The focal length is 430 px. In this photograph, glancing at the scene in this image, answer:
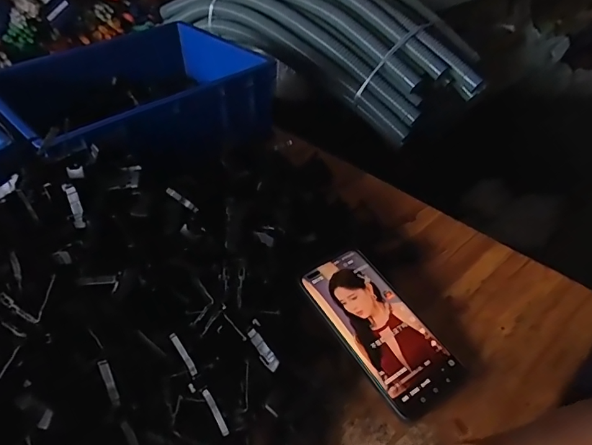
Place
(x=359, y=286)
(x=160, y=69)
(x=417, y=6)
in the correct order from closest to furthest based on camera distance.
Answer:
1. (x=359, y=286)
2. (x=160, y=69)
3. (x=417, y=6)

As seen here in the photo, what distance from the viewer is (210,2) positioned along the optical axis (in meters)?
0.925

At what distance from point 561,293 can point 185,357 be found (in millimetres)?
379

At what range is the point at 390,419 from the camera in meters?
0.357

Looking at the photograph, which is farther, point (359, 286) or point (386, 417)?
point (359, 286)

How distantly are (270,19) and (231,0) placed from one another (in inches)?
4.12

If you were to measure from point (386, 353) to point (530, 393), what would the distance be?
127mm

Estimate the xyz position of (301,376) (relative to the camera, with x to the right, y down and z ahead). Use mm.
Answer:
(5, 130, 363)

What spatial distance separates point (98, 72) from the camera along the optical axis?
698 millimetres

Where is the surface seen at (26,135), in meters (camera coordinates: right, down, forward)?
(-0.298, -0.096, 0.476)

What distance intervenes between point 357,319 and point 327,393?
0.076 meters

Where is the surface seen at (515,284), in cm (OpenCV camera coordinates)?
(23.6, 6.7, 46.3)

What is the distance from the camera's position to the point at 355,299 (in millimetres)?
416

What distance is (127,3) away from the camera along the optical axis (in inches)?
65.25

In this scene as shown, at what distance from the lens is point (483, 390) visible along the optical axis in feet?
1.218

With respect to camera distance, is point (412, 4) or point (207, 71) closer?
point (207, 71)

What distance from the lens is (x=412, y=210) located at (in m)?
0.567

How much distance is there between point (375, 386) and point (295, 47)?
2.259 feet

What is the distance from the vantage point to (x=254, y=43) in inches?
35.50

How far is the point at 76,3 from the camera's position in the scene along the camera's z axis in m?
1.584

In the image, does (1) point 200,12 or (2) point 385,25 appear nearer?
(2) point 385,25

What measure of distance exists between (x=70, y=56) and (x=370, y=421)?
67.1 cm

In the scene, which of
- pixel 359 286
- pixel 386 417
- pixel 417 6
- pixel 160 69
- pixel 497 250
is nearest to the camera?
pixel 386 417
